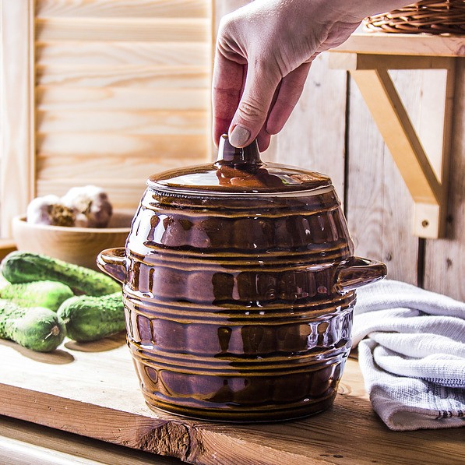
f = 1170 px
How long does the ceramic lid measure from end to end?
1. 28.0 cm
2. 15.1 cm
2
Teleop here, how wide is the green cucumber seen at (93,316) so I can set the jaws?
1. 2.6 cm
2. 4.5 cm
2
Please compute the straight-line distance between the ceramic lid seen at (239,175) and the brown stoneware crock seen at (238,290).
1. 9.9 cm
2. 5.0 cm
1
